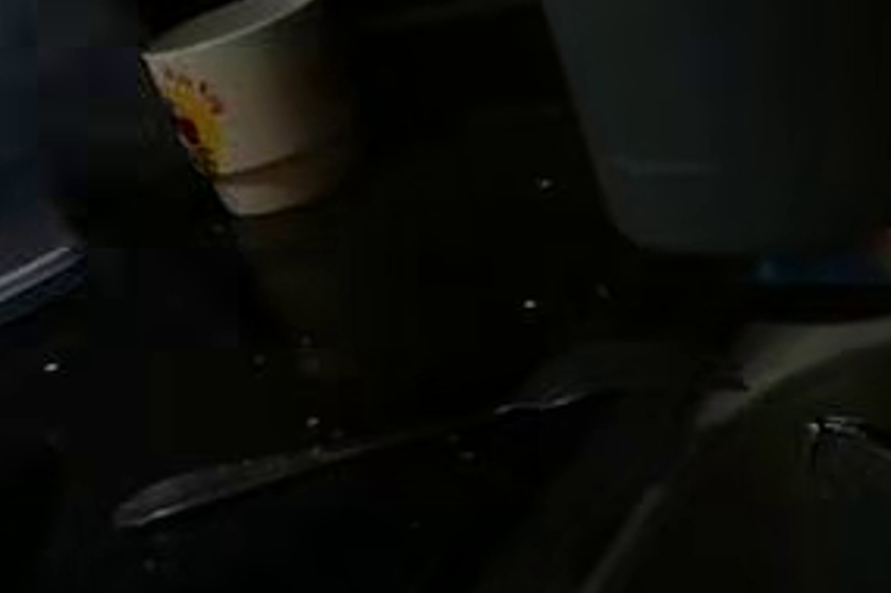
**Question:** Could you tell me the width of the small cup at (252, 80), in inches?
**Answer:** 2.9 inches.

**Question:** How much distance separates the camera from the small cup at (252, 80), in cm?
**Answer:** 51.6 centimeters.

